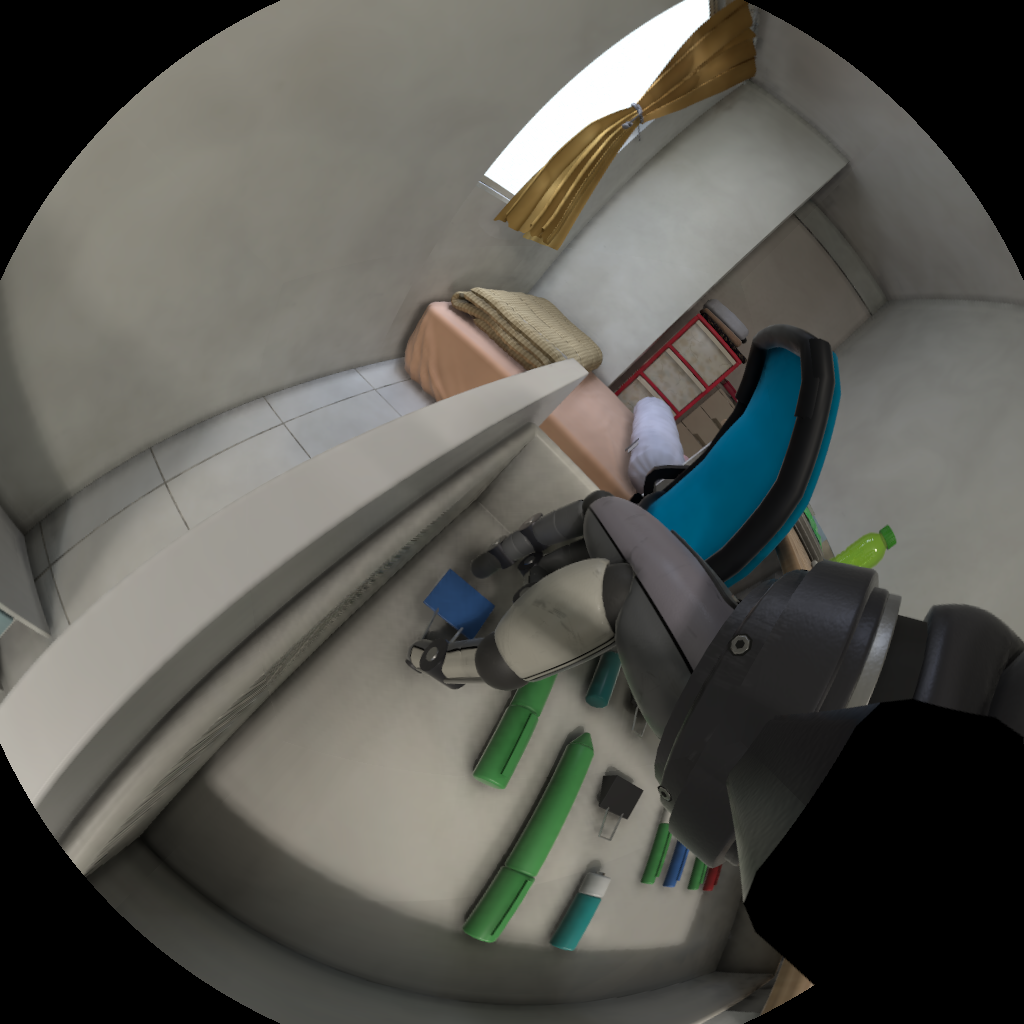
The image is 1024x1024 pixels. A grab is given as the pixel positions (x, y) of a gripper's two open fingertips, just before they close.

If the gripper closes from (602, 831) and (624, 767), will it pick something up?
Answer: Yes

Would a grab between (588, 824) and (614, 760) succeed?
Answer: Yes

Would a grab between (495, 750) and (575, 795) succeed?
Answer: No

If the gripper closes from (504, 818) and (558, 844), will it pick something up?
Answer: Yes

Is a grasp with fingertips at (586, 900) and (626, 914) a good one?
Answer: No

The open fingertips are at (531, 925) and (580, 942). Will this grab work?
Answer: Yes

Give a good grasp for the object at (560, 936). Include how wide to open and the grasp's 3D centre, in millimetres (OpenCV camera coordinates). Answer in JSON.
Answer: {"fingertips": [[545, 959], [598, 852]], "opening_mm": 72, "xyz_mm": [31, 197, 81]}

